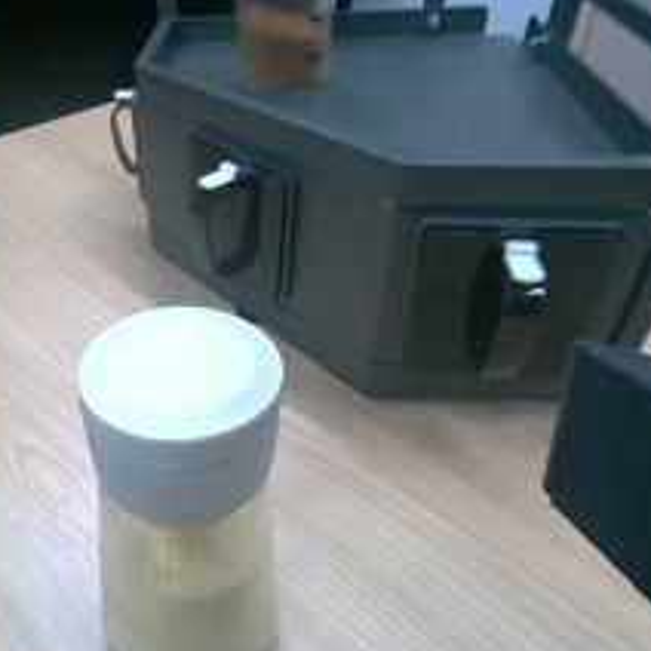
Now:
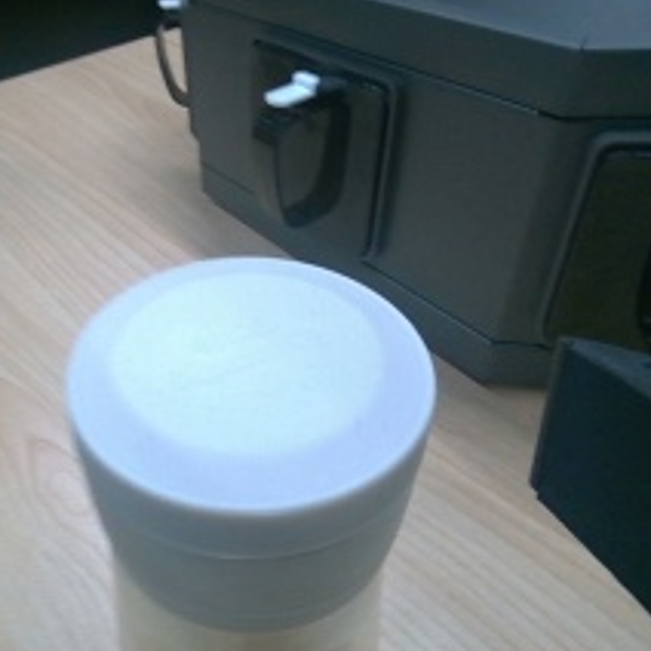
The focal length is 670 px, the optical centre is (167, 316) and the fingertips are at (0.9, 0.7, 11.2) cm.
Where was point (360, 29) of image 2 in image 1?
[270, 131]
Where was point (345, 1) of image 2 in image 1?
[253, 115]
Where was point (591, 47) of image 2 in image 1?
[409, 162]
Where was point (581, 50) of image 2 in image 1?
[403, 164]
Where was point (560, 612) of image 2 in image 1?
[412, 553]
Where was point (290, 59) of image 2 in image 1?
[216, 152]
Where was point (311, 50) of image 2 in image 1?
[231, 146]
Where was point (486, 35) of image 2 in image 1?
[351, 144]
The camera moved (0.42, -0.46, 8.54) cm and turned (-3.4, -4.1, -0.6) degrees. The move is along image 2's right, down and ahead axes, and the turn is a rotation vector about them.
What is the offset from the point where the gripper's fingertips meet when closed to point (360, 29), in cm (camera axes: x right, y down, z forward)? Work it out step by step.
In image 1: (270, 131)
Lens distortion: small
Without the rotation = (270, 131) rotated by (3.4, 4.1, 0.6) degrees = (324, 86)
Shift in y = 86 - 29 = 57 px
Pixels from centre = 86 - 316 = -230 px
Depth = (focal length × move down - pixels from centre × move ahead) / shift = (670 × (-0.46) - (-230) × 8.54) / 57 = (-308.2 - (-1964.2)) / 57 = 1656 / 57 = 29.1 cm
Right of the camera = (x - centre x) × depth / focal length = (360 - 167) × 29.1 / 670 = 8.4 cm
Down from the camera = (y - centre y) × depth / focal length = (29 - 316) × 29.1 / 670 = -12.5 cm
From the fingertips = (right, down, depth) - fingertips = (8.4, -12.5, 29.1) - (0.9, 0.7, 11.2) = (7.5, -13.2, 17.9) cm
Would the fingertips close on that exact spot? no
